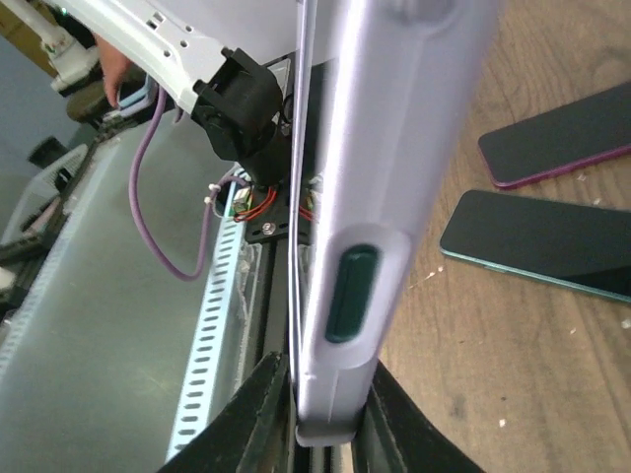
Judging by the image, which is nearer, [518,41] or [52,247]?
[518,41]

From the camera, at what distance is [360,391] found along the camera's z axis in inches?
2.75

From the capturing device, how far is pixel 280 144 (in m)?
0.435

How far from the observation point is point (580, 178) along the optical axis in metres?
0.313

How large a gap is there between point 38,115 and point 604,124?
358.9cm

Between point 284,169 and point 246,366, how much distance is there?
22.1 cm

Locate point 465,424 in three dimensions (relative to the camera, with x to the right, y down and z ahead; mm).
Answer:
(102, 126, 255)

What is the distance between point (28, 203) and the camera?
46.29 inches

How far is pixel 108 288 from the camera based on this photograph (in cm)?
52.6

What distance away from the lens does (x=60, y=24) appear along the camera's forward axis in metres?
1.181

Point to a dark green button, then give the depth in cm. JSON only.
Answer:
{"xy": [353, 293], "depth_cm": 5.4}

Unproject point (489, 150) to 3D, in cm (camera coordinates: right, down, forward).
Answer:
(16.6, -8.1, 36.0)

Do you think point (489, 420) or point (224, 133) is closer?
point (489, 420)

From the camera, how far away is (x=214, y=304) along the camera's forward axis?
1.367ft

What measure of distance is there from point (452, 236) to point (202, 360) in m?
0.266

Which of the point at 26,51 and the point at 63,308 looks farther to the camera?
the point at 26,51

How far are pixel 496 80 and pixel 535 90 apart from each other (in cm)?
4.6

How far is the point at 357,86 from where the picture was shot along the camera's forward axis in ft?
0.122
